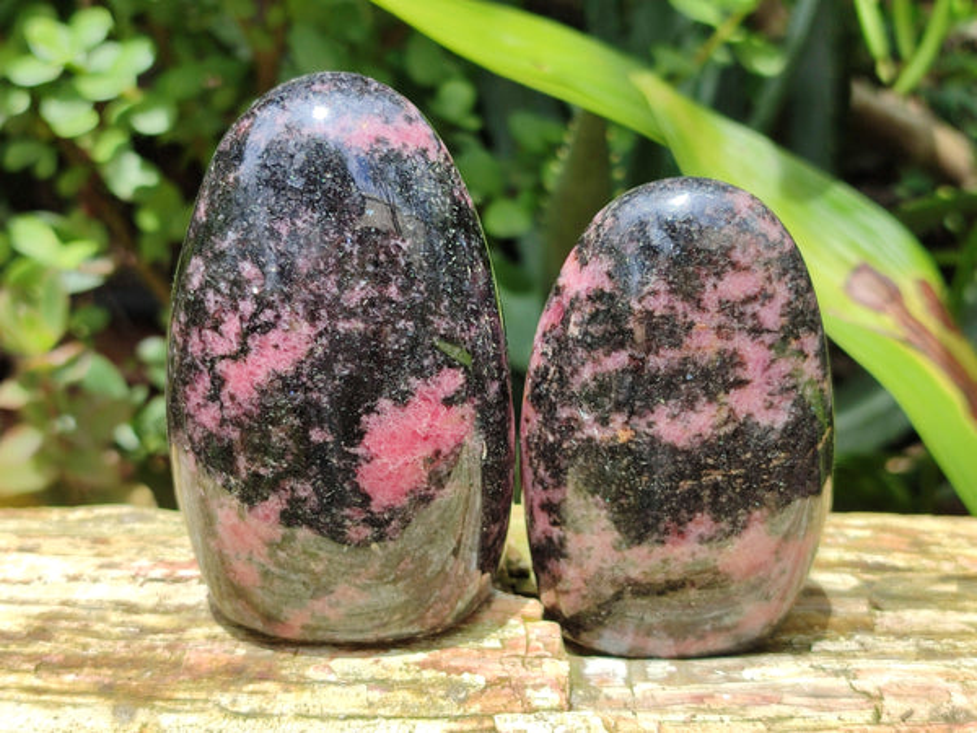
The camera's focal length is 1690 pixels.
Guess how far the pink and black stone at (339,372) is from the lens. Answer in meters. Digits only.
0.332
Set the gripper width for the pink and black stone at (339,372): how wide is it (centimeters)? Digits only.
6.6
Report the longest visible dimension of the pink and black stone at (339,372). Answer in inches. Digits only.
4.5
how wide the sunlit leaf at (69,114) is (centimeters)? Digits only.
1.2
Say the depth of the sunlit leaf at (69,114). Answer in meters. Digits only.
0.463
